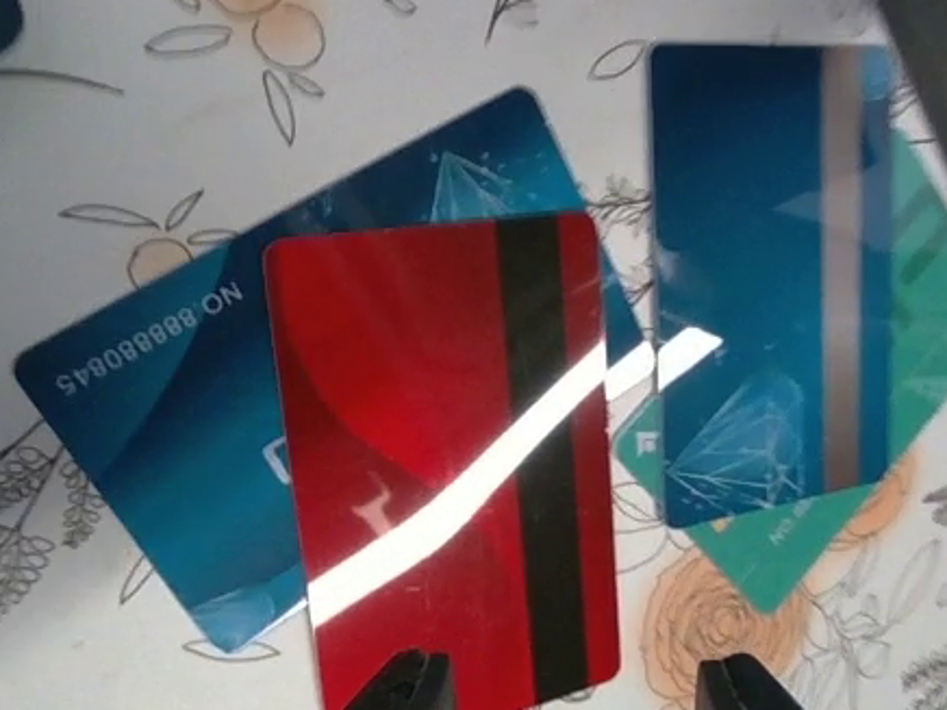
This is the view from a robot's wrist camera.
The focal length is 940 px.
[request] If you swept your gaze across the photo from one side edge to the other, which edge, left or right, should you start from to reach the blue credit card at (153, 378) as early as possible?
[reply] left
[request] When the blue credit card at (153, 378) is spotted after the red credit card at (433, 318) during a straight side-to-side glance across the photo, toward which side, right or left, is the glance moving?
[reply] left
